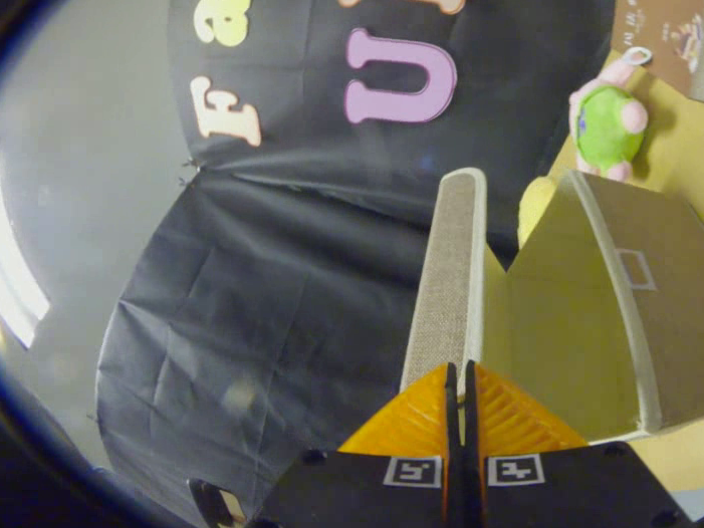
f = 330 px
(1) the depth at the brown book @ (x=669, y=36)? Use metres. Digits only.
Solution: 0.154
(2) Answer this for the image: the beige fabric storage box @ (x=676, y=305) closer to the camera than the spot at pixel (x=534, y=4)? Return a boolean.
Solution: True
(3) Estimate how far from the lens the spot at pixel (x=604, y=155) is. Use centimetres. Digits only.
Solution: 32.3
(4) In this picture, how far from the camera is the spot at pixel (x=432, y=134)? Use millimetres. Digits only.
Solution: 850
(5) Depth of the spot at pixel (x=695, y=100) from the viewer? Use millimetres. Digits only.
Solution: 173
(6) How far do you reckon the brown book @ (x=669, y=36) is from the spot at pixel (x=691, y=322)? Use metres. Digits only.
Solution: 0.403
